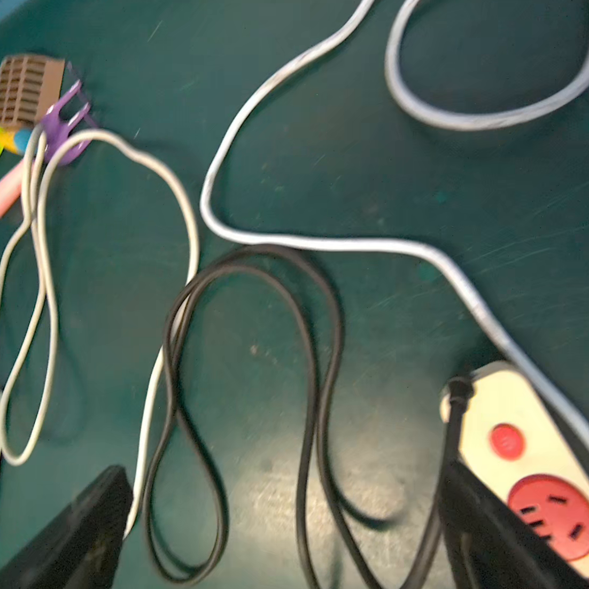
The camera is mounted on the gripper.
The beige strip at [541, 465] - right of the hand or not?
yes

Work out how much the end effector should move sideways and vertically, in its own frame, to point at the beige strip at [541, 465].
right: 13.0 cm and down: 6.6 cm

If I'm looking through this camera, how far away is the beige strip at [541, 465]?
17.9 cm

